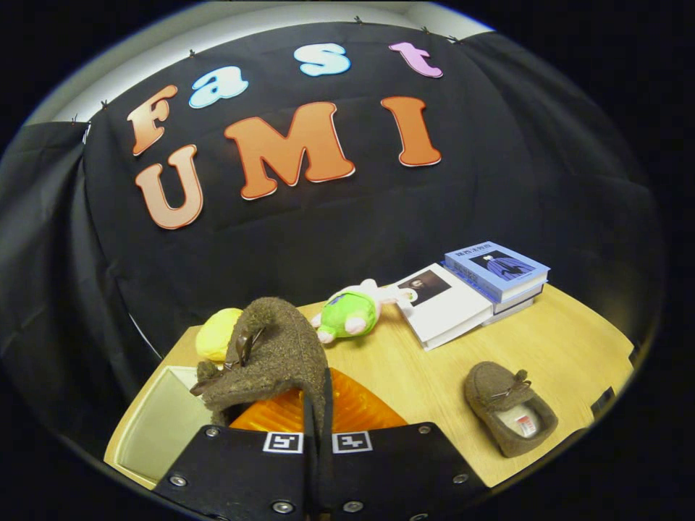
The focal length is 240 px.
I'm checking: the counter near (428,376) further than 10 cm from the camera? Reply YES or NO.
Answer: YES
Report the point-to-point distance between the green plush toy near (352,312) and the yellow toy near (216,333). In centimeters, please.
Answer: Around 31.3 cm, point to point.
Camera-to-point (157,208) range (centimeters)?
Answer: Estimated at 63.3 cm.
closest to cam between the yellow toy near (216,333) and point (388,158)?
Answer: The yellow toy near (216,333), by the look of it.
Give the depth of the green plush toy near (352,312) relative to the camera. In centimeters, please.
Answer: 44.3 cm.
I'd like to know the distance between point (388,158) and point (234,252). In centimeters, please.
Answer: It's about 60.2 cm.
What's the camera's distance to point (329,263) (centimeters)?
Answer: I'd estimate 75.8 cm.
